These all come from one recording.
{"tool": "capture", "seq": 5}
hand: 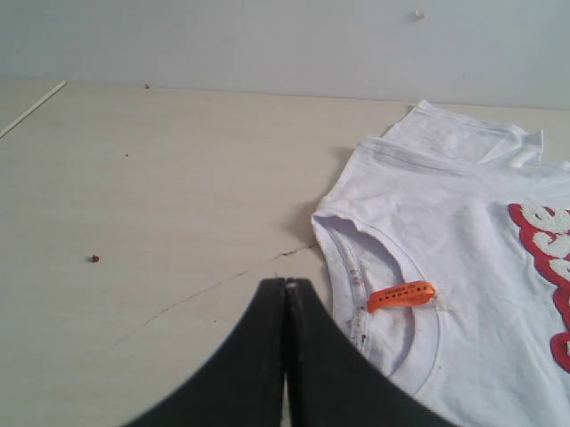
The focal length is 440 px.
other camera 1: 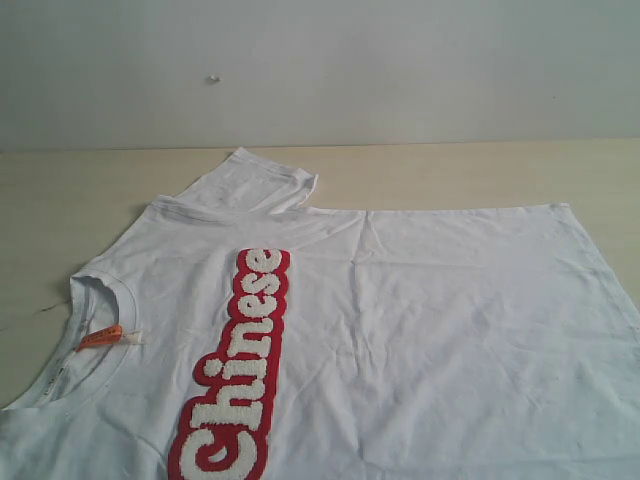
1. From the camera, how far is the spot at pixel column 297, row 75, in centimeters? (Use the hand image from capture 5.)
The distance between the camera and the spot at pixel column 297, row 75 comes out to 65.4 cm.
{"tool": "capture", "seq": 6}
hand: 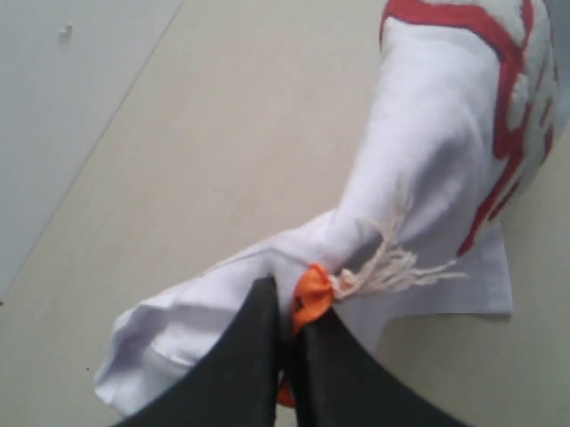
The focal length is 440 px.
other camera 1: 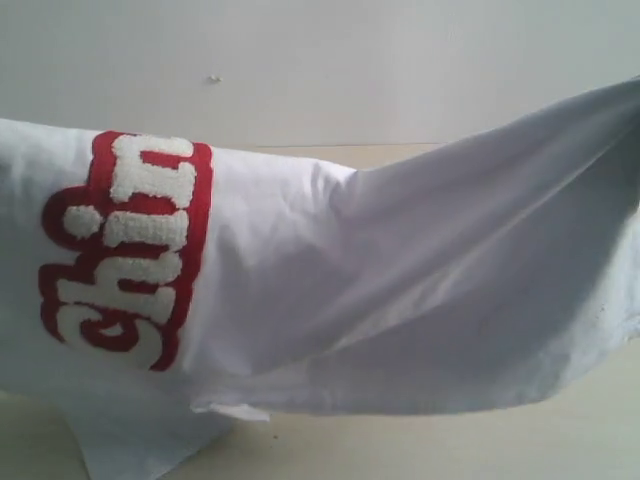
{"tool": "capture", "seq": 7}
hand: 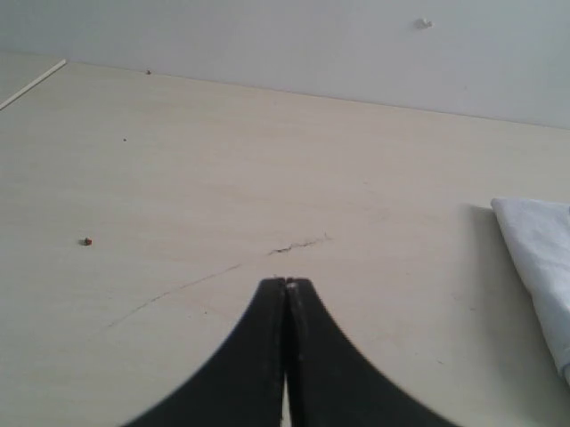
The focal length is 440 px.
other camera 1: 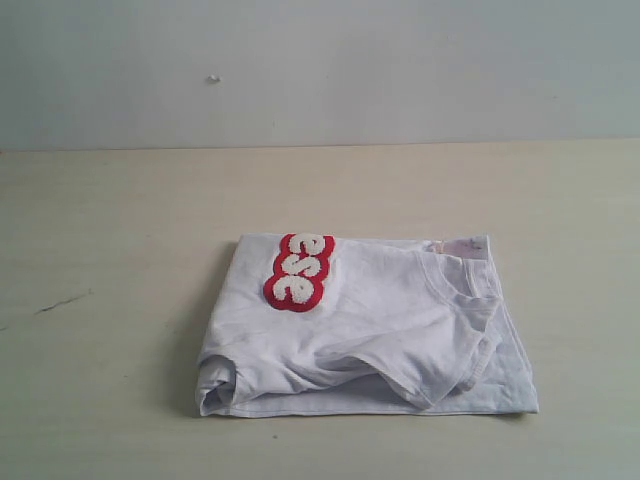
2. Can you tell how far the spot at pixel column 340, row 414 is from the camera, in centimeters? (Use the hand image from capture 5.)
The range from the camera to the spot at pixel column 340, row 414 is 6.1 cm.
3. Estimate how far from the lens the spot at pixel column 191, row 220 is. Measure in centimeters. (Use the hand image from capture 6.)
The spot at pixel column 191, row 220 is at a depth of 55.0 cm.
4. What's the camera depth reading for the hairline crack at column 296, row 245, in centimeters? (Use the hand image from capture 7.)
Seen from the camera, the hairline crack at column 296, row 245 lies at a depth of 39.0 cm.
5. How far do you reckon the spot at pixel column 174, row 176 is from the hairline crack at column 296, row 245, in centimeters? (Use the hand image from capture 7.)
Straight-line distance, the spot at pixel column 174, row 176 to the hairline crack at column 296, row 245: 15.6 cm.
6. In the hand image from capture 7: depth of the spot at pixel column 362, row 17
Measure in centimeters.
The spot at pixel column 362, row 17 appears at a camera distance of 59.8 cm.
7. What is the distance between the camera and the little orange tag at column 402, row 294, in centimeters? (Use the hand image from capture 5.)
Relative to the camera, the little orange tag at column 402, row 294 sits at a depth of 32.6 cm.
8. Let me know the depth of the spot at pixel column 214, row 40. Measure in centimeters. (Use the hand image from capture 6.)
The camera is separated from the spot at pixel column 214, row 40 by 61.2 cm.
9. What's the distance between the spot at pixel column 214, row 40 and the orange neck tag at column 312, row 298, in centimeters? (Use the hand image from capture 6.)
Between the spot at pixel column 214, row 40 and the orange neck tag at column 312, row 298, the distance is 57.3 cm.
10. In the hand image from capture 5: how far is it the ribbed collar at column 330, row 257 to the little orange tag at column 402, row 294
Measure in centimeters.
The estimated distance from the little orange tag at column 402, row 294 to the ribbed collar at column 330, row 257 is 7.5 cm.
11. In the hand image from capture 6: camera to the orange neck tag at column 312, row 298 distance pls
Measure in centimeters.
From the lens, the orange neck tag at column 312, row 298 is about 10.1 cm away.
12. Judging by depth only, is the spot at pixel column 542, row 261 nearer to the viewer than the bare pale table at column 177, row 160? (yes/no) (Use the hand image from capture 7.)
yes
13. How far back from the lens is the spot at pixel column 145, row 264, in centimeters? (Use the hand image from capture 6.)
The estimated depth of the spot at pixel column 145, row 264 from the camera is 56.1 cm.
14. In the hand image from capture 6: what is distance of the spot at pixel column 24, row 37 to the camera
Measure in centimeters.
The spot at pixel column 24, row 37 appears at a camera distance of 50.0 cm.
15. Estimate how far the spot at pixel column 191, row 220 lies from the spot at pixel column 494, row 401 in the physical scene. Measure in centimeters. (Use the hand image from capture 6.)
The estimated distance from the spot at pixel column 191, row 220 to the spot at pixel column 494, row 401 is 37.1 cm.
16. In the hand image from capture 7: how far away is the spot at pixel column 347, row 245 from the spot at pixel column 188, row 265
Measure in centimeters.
Measured point to point, the spot at pixel column 188, row 265 and the spot at pixel column 347, row 245 are 14.2 cm apart.
